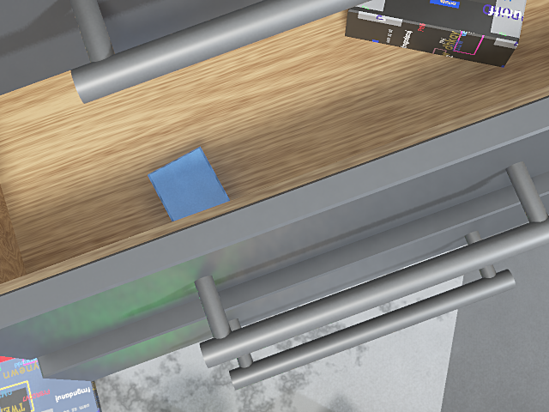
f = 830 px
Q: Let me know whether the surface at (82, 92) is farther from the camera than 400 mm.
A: No.
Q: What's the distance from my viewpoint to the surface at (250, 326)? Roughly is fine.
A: 340 mm.
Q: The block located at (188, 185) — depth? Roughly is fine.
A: 390 mm.
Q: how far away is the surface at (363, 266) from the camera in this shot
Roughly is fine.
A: 428 mm.
